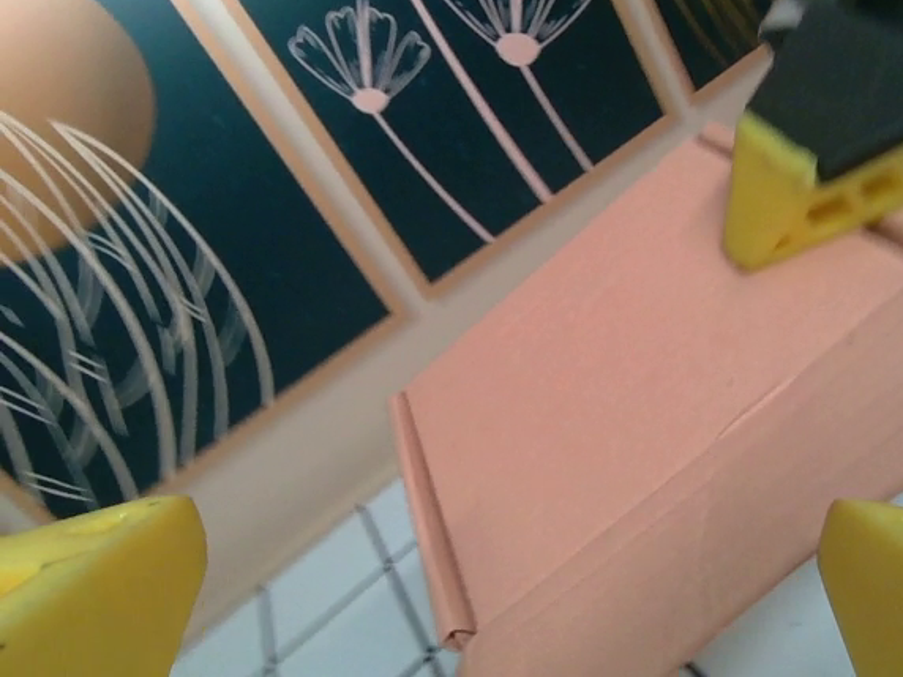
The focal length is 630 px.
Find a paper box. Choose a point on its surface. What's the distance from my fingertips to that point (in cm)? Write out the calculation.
Where the fingertips would meet: pixel (511, 529), depth ~ 9.4 cm
Paper box: pixel (632, 393), depth ~ 17.1 cm
Forward = object depth - fingertip depth = 17.1 - 9.4 = 7.7 cm
Right of the fingertips ~ 3.4 cm
Down from the fingertips ~ -0.9 cm
Total distance = sqrt(forward**2 + right**2 + down**2) = sqrt(7.7**2 + 3.4**2 + (-0.9)**2) = 8.5 cm
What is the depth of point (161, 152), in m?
0.481
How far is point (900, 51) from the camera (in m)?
0.142
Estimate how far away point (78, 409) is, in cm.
48.1
